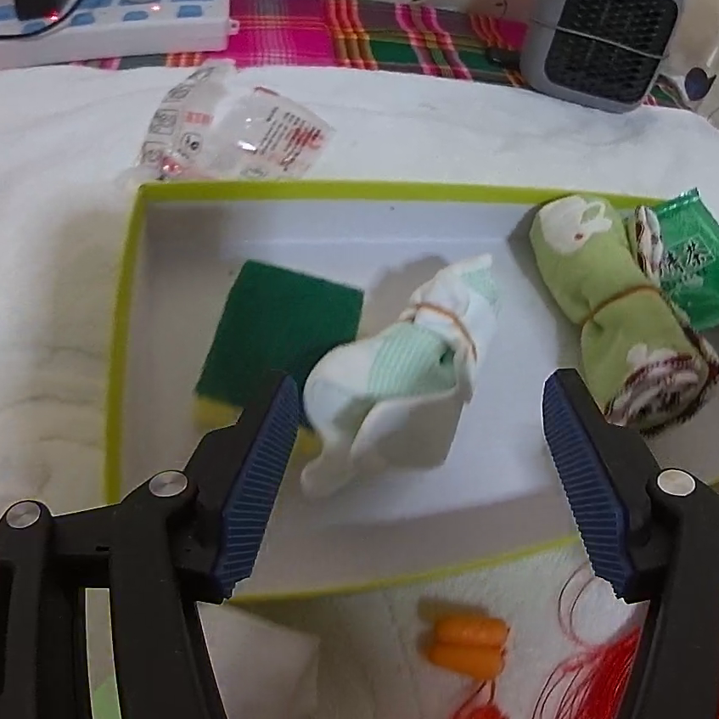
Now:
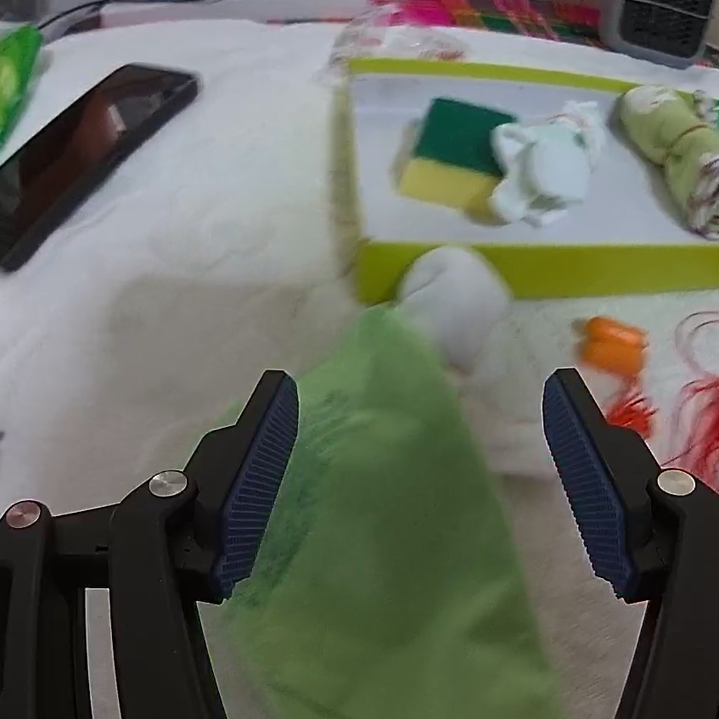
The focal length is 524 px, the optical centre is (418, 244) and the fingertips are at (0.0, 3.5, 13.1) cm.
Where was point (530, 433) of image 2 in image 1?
out of view
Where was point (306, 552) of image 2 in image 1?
out of view
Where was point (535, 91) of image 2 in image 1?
[410, 214]
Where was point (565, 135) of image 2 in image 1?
[428, 348]
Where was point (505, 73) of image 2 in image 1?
[369, 189]
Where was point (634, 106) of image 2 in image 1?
[550, 235]
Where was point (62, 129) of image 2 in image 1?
out of view
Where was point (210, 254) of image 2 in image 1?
out of view
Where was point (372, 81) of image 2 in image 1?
[171, 215]
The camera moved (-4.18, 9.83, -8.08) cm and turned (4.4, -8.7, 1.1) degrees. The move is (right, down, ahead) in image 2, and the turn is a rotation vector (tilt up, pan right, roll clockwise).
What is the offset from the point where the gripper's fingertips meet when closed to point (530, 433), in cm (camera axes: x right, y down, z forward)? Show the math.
In image 1: out of view, so can't triangulate
Depth ≈ 17.4 cm
Right of the camera ≈ 4.0 cm
Down from the camera ≈ 6.7 cm
From the fingertips = (right, down, depth) - fingertips = (4.0, 6.7, 17.4) - (0.0, 3.5, 13.1) = (4.0, 3.2, 4.3) cm
Between the fingers? no
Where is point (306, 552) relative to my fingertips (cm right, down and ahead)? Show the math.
In image 1: out of view, so can't triangulate
Depth ≈ 12.4 cm
Right of the camera ≈ -3.1 cm
Down from the camera ≈ 8.5 cm
From the fingertips = (right, down, depth) - fingertips = (-3.1, 8.5, 12.4) - (0.0, 3.5, 13.1) = (-3.1, 5.0, -0.7) cm
Between the fingers? no
